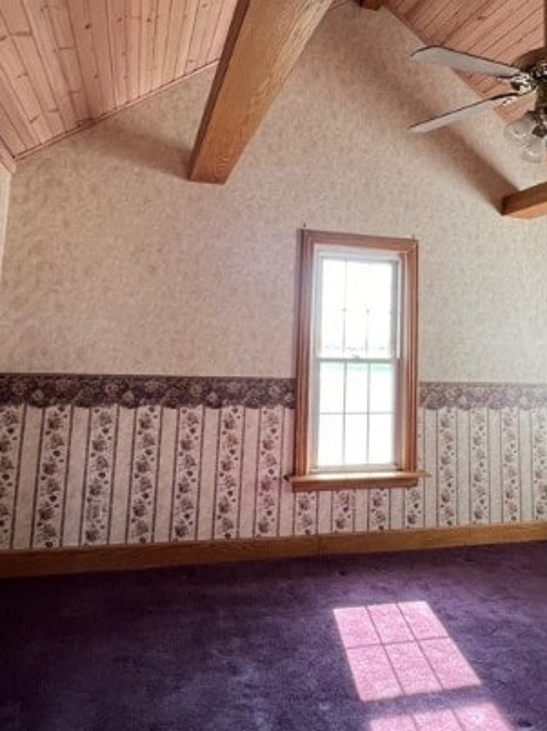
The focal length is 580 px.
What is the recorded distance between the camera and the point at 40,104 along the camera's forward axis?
2.98 meters

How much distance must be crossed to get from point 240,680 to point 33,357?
2182mm

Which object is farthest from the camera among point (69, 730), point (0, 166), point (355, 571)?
point (355, 571)

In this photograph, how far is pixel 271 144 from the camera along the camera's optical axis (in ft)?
12.9

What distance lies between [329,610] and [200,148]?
2686 millimetres

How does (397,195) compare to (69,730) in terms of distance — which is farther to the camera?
(397,195)

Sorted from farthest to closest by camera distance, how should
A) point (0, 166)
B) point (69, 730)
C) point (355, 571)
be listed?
1. point (355, 571)
2. point (0, 166)
3. point (69, 730)

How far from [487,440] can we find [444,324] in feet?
3.14

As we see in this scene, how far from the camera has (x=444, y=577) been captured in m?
3.94

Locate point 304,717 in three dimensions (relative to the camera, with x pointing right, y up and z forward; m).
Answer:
(0.13, -1.36, 2.56)

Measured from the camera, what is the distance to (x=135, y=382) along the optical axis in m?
3.85

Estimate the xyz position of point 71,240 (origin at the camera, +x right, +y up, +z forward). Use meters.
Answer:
(-1.30, 0.84, 3.71)

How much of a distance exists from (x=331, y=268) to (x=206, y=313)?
990mm

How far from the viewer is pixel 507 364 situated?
452 cm

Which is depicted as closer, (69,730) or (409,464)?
(69,730)

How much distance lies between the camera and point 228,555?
13.3 ft

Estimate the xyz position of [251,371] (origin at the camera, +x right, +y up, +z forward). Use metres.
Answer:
(-0.14, 0.00, 4.03)

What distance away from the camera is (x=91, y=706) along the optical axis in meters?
2.61

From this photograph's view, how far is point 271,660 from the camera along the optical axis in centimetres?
295

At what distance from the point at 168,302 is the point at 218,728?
7.64 ft

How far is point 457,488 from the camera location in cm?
447

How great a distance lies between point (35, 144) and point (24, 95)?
0.74 m

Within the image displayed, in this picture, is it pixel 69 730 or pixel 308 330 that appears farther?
pixel 308 330
